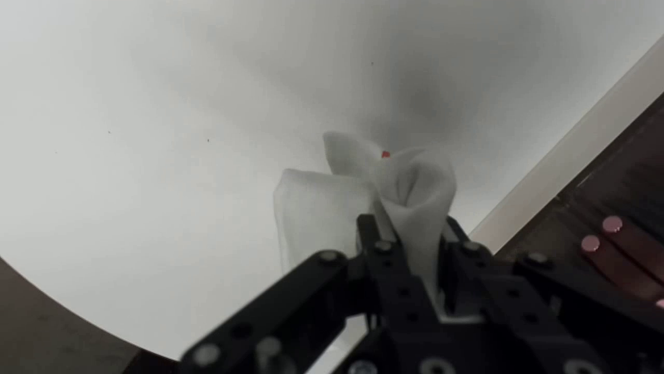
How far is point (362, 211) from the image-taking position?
0.171m

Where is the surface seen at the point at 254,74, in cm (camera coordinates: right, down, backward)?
(-7.1, -10.2, -34.3)

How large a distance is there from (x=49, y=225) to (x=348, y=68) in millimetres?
342

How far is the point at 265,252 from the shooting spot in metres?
0.461

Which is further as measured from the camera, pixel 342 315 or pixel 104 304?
pixel 104 304

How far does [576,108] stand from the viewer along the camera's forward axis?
35.0 cm

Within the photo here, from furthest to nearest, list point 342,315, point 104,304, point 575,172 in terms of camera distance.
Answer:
point 104,304 > point 575,172 > point 342,315

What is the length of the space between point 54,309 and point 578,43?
69.28 inches

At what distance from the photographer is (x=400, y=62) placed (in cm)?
34.4

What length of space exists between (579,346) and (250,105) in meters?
0.327

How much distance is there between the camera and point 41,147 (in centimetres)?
34.4

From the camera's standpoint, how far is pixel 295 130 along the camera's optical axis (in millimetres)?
380

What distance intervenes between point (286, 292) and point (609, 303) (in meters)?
0.087

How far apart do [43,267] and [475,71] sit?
0.491 meters

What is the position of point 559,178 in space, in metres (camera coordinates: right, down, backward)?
(0.195, -0.008, -0.328)

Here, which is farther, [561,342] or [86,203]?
[86,203]

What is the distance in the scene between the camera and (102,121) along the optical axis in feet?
1.120

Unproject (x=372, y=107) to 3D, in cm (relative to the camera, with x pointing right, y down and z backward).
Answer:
(3.8, -7.9, -37.1)

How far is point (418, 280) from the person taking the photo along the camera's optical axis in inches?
4.08

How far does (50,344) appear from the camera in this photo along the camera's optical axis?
1514 millimetres

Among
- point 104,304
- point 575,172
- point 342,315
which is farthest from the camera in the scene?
point 104,304

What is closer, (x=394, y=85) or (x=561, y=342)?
(x=561, y=342)

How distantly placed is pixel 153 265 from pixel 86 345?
1.485m
